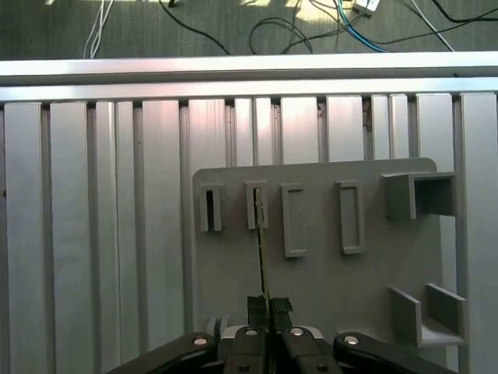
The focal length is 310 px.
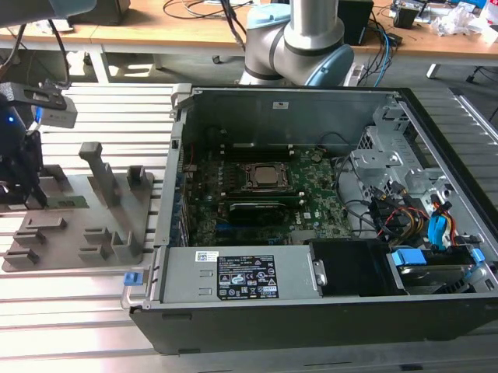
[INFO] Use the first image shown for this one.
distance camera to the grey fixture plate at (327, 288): 10.1 inches
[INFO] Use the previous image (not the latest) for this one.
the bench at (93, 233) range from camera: 10.4 inches
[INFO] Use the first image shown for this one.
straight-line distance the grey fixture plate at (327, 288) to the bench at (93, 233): 8.0 inches
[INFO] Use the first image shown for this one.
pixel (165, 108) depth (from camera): 10.4 inches
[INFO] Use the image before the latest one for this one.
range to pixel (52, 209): 10.3 inches
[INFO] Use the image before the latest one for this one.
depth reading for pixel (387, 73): 10.5 inches
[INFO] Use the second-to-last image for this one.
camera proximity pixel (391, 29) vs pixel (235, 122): pixel (235, 122)
